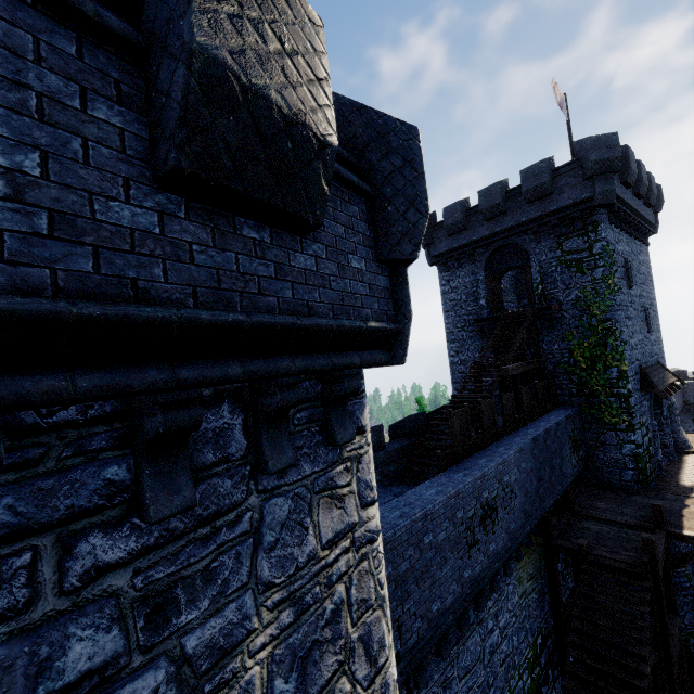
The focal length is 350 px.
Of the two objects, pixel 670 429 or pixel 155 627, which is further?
pixel 670 429

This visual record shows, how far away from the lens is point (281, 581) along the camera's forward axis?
10.6 feet

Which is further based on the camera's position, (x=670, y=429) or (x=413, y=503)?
(x=670, y=429)

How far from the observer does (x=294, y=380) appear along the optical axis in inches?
123

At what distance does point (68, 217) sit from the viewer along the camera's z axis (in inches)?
70.7

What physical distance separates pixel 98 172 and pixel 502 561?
12.8 metres

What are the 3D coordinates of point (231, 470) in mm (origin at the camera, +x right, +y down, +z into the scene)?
(-977, 1041, 2936)

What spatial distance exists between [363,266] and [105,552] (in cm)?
343

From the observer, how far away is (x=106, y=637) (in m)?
2.12

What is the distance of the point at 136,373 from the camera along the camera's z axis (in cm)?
204

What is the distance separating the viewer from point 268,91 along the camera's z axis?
92.9 inches

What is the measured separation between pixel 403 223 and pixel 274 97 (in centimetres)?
240

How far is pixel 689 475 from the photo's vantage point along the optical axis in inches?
704

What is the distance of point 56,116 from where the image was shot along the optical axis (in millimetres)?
1807

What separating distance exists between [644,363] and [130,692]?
24.4m

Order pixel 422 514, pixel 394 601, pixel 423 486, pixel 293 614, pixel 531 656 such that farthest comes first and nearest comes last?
1. pixel 531 656
2. pixel 423 486
3. pixel 422 514
4. pixel 394 601
5. pixel 293 614

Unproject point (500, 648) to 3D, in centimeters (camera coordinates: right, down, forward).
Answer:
(470, 925, 1063)

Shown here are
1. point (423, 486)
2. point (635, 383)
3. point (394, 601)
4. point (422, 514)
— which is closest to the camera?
point (394, 601)

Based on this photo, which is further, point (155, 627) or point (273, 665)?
point (273, 665)

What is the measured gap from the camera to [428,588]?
7.75 meters

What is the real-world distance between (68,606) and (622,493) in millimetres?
21198

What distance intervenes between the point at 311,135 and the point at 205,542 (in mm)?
3291

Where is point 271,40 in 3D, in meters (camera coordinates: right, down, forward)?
(-0.53, -2.16, 2.45)
